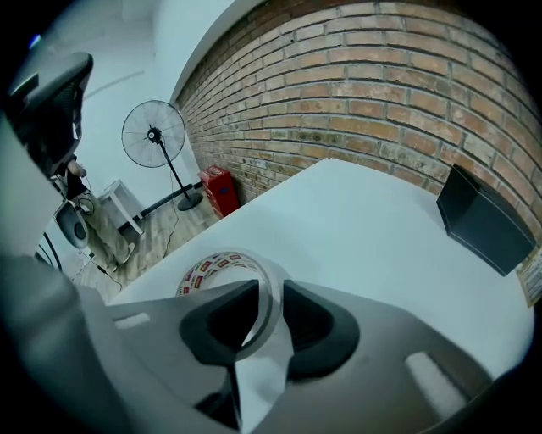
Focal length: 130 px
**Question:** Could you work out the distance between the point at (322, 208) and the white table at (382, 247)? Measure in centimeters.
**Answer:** approx. 11.1 centimeters

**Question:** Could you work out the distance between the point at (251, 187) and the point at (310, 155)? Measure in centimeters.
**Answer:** approx. 66.2 centimeters

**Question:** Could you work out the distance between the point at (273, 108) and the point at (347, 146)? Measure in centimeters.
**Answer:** approx. 39.9 centimeters

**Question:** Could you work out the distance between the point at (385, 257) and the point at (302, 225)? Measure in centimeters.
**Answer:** approx. 12.5 centimeters

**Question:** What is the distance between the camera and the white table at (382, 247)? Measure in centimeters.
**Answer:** approx. 14.0 centimeters

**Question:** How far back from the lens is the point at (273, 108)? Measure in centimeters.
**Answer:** approx. 51.7 centimeters

